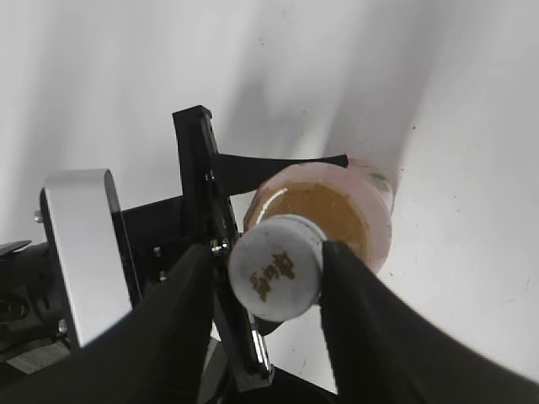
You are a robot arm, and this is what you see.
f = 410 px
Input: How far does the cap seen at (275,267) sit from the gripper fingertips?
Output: 0.4 centimetres
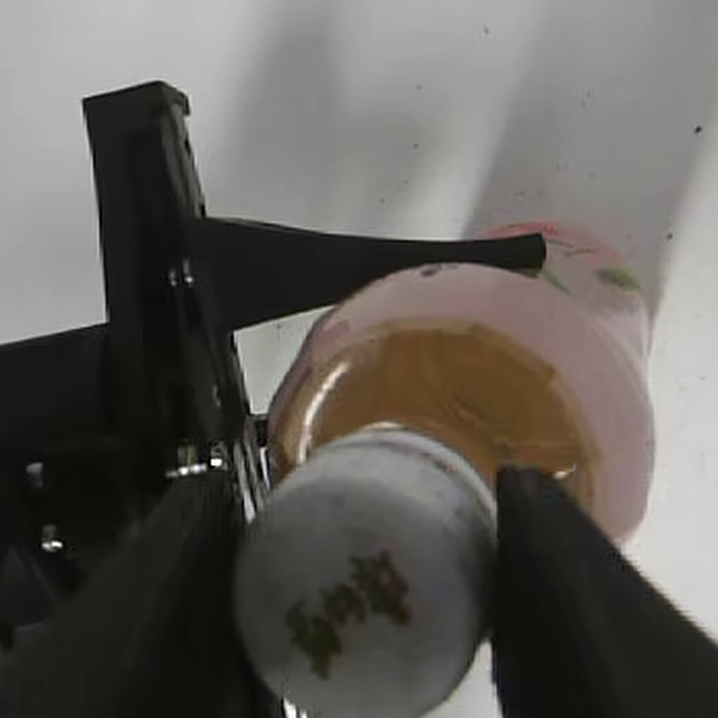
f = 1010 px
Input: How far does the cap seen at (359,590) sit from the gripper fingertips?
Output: 1.6 centimetres
